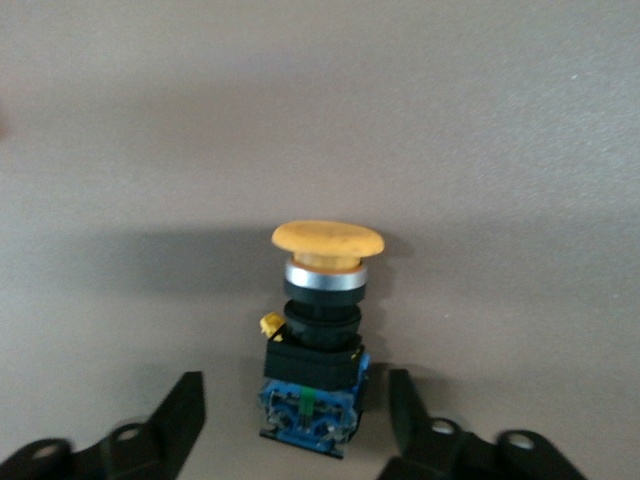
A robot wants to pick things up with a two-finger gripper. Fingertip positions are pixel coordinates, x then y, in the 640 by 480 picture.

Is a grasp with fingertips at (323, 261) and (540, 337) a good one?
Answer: No

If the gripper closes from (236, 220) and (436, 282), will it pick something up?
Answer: Yes

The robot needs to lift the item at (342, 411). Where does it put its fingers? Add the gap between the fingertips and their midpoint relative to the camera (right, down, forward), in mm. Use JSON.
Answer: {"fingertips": [[223, 332], [409, 393]], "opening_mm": 79, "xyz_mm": [-4, 48, 156]}

